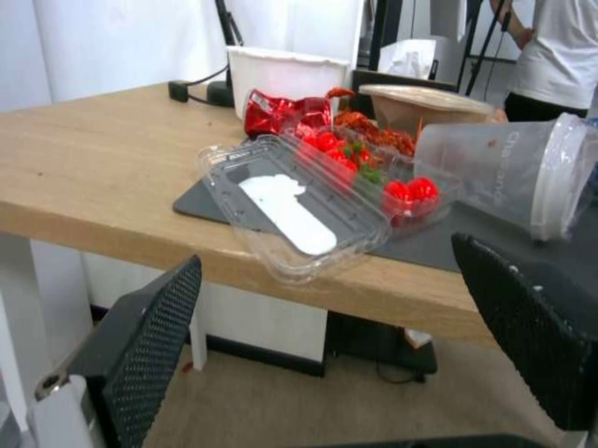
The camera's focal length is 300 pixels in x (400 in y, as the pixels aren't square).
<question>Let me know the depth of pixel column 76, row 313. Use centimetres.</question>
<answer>It's about 104.0 centimetres away.</answer>
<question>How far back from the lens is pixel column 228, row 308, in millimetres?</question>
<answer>1035 millimetres.</answer>
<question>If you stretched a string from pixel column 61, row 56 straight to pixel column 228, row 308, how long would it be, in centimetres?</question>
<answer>Estimated: 74.2 centimetres.</answer>
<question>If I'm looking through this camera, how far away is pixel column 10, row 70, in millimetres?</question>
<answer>Approximately 782 millimetres.</answer>
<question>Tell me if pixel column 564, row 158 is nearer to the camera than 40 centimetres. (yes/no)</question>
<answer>yes</answer>
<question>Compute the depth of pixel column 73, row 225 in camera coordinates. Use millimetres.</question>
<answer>Approximately 219 millimetres.</answer>
